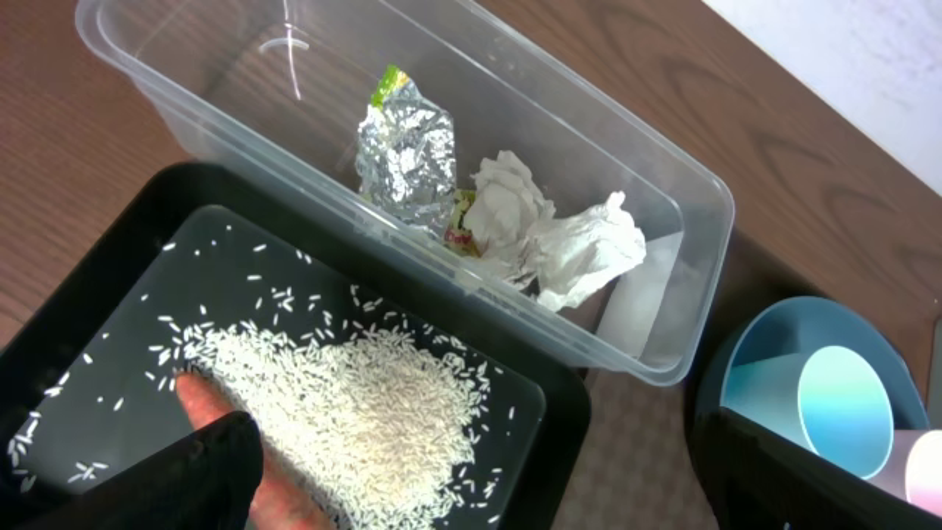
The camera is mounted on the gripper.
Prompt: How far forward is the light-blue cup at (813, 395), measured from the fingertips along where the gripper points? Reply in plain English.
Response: 17.4cm or so.

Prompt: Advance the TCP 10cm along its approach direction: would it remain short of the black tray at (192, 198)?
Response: Yes.

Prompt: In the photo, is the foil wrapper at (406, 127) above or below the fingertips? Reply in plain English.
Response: The foil wrapper at (406, 127) appears above the fingertips in the photo.

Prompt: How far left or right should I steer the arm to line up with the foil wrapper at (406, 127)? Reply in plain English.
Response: 4.0cm to the left, approximately.

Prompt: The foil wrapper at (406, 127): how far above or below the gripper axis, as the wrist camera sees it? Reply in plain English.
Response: Jog 2.1cm up.

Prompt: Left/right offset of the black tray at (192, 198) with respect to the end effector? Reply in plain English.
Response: Approximately 15.6cm to the left.

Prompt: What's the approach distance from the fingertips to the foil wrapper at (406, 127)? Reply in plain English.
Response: Estimated 22.1cm.

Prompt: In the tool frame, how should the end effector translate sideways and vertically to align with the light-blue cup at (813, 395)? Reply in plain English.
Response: It's 22.5cm to the right and 14.3cm down.

